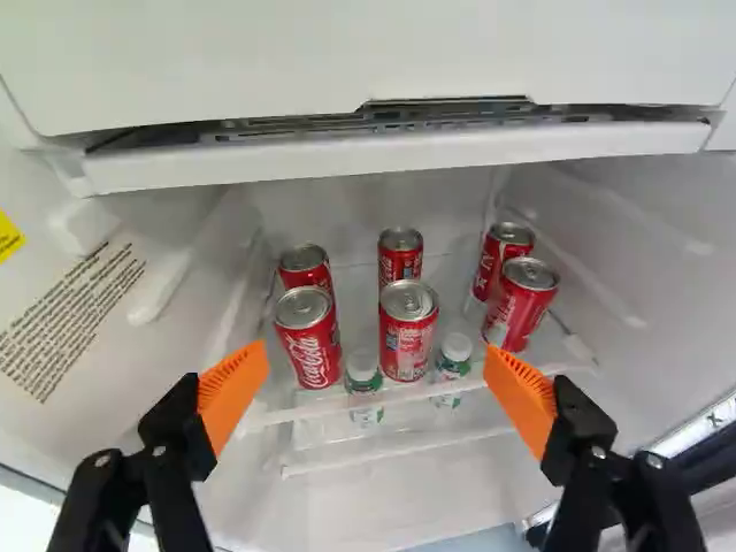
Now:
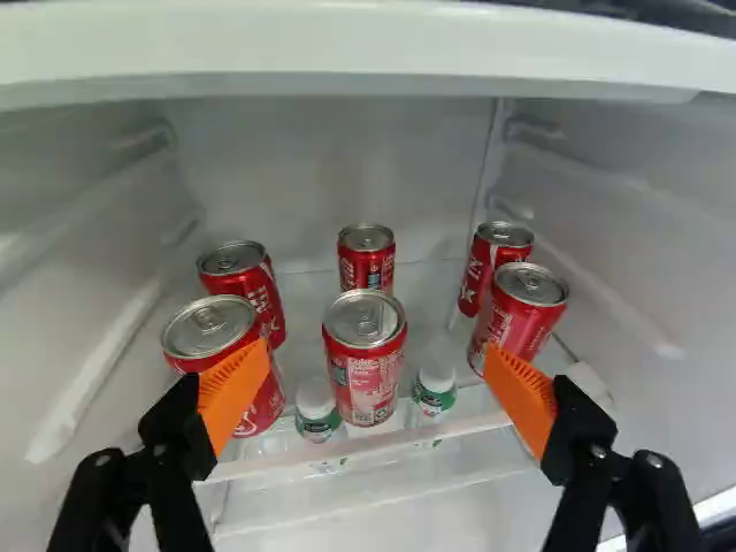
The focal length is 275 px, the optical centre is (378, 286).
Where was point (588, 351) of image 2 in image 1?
[576, 323]
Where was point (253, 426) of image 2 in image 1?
[325, 380]
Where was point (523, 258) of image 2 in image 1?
[526, 253]
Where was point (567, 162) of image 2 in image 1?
[562, 175]
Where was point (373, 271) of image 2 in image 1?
[407, 266]
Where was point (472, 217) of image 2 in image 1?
[483, 217]
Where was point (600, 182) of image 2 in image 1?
[587, 192]
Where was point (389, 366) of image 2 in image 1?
[427, 335]
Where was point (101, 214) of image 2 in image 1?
[217, 229]
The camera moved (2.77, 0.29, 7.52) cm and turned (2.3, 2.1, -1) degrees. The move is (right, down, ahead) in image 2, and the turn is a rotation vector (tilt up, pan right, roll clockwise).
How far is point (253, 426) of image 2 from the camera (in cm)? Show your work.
Match in image 1: (325, 380)
Lens distortion: small
With the camera's turn undone = (325, 380) rotated by (-2.3, -2.1, 1) degrees = (312, 392)
Shift in x = 312 - 253 = 59 px
Pixels from centre = 312 - 378 = -66 px
Depth = (focal length · move right - pixels from centre · move ahead) / shift = (275 · 2.77 - (-66) · 7.52) / 59 = (761.75 - (-496.32)) / 59 = 1258.07 / 59 = 21.3 cm
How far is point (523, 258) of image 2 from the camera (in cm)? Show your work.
Match in image 1: (526, 253)
Lens distortion: small
With the camera's turn undone = (526, 253) rotated by (-2.3, -2.1, 1) degrees = (513, 267)
Shift in x = 513 - 523 = -10 px
Pixels from centre = 513 - 378 = 135 px
Depth = (focal length · move right - pixels from centre · move ahead) / shift = (275 · 2.77 - 135 · 7.52) / (-10) = (761.75 - 1015.2) / (-10) = -253.45 / (-10) = 25.3 cm
